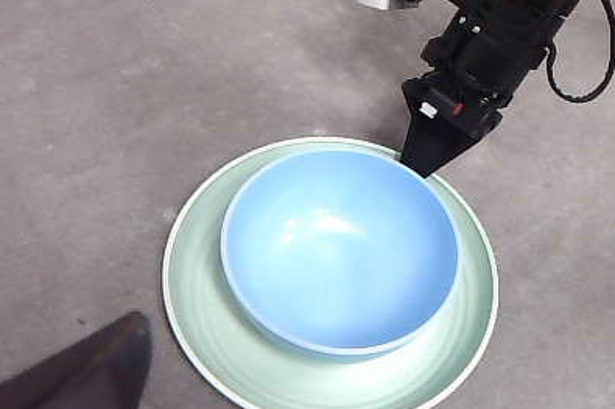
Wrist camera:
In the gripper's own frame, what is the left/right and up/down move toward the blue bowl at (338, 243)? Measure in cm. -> Left: 5.1 centimeters, down: 14.2 centimeters
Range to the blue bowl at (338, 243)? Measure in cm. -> 46.0 centimeters
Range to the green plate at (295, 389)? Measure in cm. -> 39.3 centimeters
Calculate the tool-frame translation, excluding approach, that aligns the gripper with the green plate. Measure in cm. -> Left: 6.7 centimeters, down: 18.7 centimeters
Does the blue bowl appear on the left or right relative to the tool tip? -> Left
